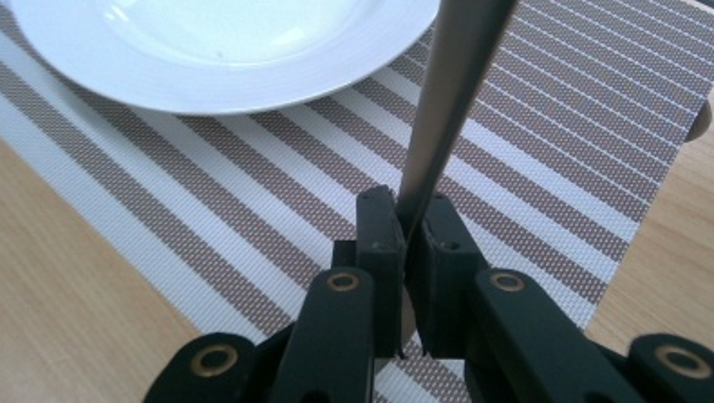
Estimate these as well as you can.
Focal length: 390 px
| pixel (676,197) to pixel (387,335) straight line (metres) | 0.17 |
| pixel (58,64) camera range (metres) | 0.16 |
| depth to pixel (676,197) (metres) | 0.18 |
| pixel (82,141) to pixel (165,288) dist (metres) | 0.09 |
| pixel (387,335) distance from viewpoint (metres) | 0.08 |
| distance from camera to pixel (597,214) (metres) | 0.17 |
| pixel (82,141) distance from lens (metres) | 0.19 |
| depth to pixel (165,288) (metres) | 0.16 |
